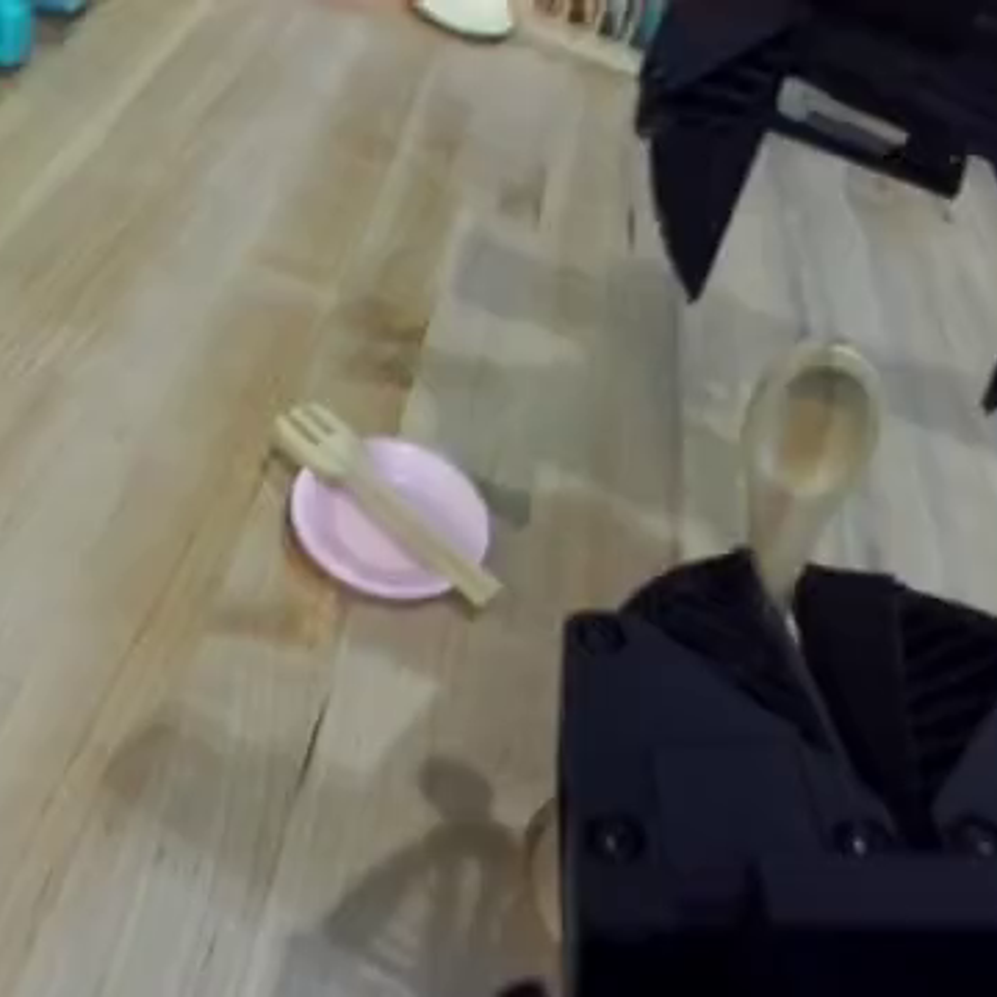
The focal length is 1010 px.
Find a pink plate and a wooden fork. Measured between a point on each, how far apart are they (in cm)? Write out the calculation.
Pink plate: pixel (350, 549), depth ≈ 38.9 cm
Wooden fork: pixel (319, 441), depth ≈ 39.8 cm
Offset across the image ≈ 4.4 cm
Depth offset = 39.8 − 38.9 = 0.9 cm
Total distance = √(offset across the image² + depth offset²) = √(4.4² + 0.9²) = 4.5 cm
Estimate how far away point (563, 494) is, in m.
0.454
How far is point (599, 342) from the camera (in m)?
0.539
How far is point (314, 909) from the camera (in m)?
0.302
